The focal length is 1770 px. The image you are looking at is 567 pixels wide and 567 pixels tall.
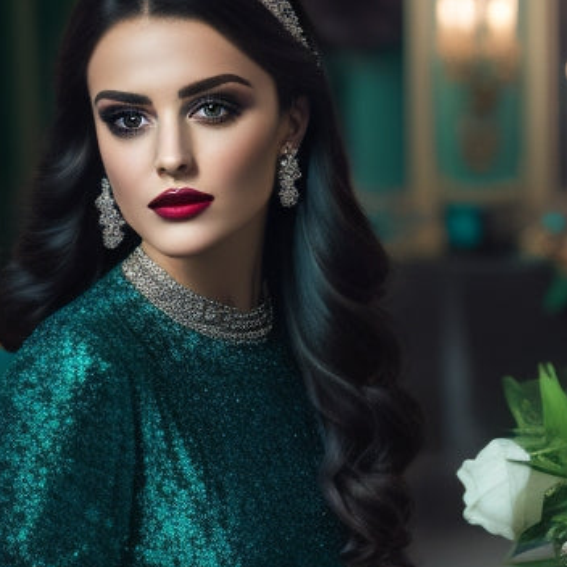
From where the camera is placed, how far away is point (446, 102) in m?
7.97

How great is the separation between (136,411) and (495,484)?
349mm

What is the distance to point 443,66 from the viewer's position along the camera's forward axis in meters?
7.67

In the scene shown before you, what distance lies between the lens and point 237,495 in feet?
5.12

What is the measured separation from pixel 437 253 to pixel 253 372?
6124mm

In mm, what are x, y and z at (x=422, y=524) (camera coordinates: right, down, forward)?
(343, 592, 4319)

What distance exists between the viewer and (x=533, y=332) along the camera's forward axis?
6.90 m

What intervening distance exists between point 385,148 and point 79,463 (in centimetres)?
683

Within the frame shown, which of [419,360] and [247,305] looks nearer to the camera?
[247,305]

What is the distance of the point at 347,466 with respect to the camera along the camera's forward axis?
5.44 ft

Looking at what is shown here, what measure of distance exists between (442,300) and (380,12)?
62.4 inches

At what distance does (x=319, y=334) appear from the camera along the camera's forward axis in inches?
67.0

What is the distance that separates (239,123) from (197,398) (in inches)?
9.7

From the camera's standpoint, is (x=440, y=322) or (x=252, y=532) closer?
(x=252, y=532)

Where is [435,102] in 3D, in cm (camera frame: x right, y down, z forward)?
(68, -81, 797)

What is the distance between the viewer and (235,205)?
1.56 meters

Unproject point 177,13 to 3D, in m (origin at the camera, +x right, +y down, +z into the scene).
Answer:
(-0.09, -0.23, 1.55)

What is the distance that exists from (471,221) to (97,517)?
6367mm

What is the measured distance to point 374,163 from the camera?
26.9 feet

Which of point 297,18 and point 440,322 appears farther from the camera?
point 440,322

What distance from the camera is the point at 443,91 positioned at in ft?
26.1
